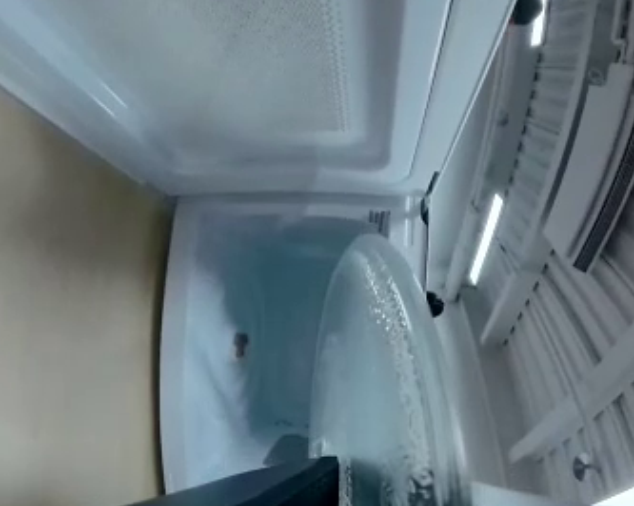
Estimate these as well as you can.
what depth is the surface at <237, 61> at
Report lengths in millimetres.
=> Depth: 143mm.
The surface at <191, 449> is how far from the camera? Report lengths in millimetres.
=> The surface at <191, 449> sits about 239mm away.
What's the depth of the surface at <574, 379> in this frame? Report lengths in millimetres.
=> The depth is 1877mm.
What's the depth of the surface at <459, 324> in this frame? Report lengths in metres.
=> That's 3.820m.
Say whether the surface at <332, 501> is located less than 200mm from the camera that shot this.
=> Yes
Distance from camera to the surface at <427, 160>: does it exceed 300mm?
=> No
